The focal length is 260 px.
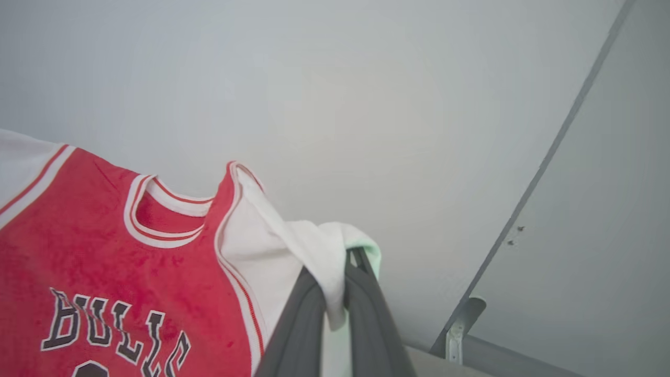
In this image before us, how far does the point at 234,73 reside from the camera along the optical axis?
0.445 m

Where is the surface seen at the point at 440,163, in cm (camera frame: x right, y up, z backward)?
(15.9, 6.8, -39.1)

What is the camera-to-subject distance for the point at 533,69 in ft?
0.956

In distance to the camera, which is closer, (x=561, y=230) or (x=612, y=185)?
(x=612, y=185)

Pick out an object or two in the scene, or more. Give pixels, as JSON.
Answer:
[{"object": "garment", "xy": [104, 251]}, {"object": "metal bracket", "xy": [460, 324]}]

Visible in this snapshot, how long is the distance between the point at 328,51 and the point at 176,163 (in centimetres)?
37.8

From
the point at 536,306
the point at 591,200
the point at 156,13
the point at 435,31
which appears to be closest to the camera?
the point at 435,31

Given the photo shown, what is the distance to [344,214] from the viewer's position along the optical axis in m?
0.517

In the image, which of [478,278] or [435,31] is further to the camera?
[478,278]

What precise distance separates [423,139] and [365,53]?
5.76 inches

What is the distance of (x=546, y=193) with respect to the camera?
1.202ft

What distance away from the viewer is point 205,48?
439 millimetres

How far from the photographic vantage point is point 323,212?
53.3cm

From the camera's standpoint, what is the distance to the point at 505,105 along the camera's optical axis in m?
0.321

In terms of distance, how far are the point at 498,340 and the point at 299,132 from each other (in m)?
0.620

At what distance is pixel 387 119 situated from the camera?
0.388m

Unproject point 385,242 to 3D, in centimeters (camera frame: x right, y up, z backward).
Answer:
(9.9, -6.9, -51.3)

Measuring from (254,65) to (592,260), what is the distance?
668 millimetres
